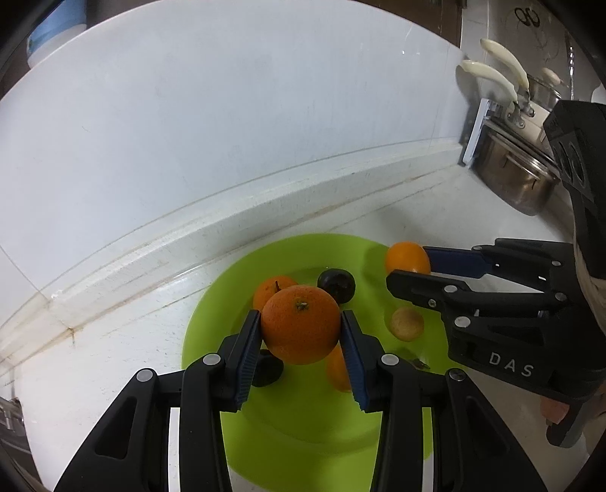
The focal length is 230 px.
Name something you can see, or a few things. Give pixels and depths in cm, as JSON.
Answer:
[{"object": "rough orange", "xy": [300, 329], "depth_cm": 9.4}, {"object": "green plate", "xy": [212, 303], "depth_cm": 17.2}]

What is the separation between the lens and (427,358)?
14.7 cm

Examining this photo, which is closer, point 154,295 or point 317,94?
point 317,94

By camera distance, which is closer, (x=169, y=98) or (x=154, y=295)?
(x=169, y=98)

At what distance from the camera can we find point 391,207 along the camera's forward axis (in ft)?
0.91

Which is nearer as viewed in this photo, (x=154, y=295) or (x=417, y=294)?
(x=417, y=294)

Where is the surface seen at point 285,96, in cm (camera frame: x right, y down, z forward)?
(-1.3, -13.5, 16.2)

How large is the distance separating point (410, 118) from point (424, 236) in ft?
0.55

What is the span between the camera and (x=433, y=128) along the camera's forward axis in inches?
11.38

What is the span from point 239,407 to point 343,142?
0.25 metres

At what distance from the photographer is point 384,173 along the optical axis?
0.921 feet

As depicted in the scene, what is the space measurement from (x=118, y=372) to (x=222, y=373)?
168 mm

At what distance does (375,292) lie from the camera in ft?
0.62

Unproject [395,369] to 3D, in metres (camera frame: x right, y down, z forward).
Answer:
(0.032, 0.039, 0.068)

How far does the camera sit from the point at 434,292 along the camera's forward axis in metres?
0.11

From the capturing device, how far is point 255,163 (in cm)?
19.7

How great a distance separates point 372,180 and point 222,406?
286 mm

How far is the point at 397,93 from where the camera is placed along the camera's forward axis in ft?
0.69
